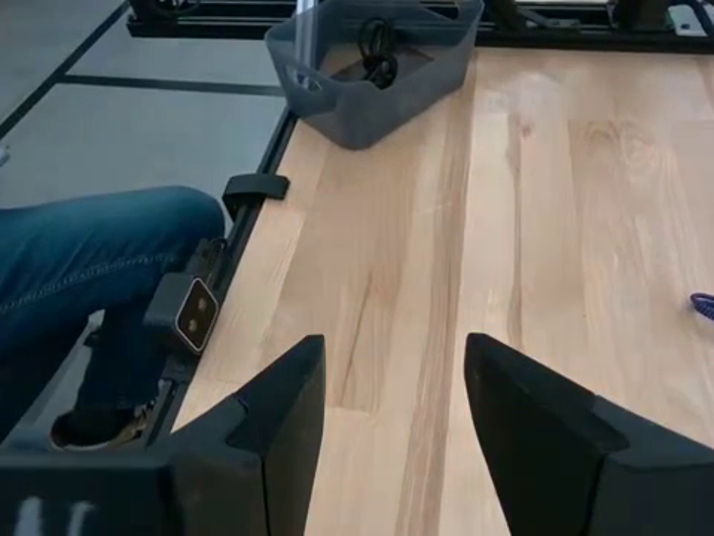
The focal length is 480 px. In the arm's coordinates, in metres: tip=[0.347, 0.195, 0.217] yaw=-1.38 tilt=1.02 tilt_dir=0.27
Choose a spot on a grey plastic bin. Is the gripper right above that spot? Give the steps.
Grey plastic bin: at (353, 110)
Where the gripper would land: (416, 530)
Error right in the image ~ -0.027 m
Error up in the image ~ 0.337 m
Image right, in the arm's axes = (cos(yaw), sin(yaw)) = (cos(-1.38), sin(-1.38)) = (0.190, -0.982)
Image up, in the arm's axes = (-sin(yaw), cos(yaw)) = (0.982, 0.190)
Move = error right * image right + error up * image up = -0.027 * (0.190, -0.982) + 0.337 * (0.982, 0.190) = (0.326, 0.091) m
New position = tip + move = (0.347, 0.195) + (0.326, 0.091) = (0.673, 0.286) m
Length of the move = sqrt(0.326**2 + 0.091**2) = 0.338 m
Lined up (within 0.02 m)? 0.338 >= 0.02, so no
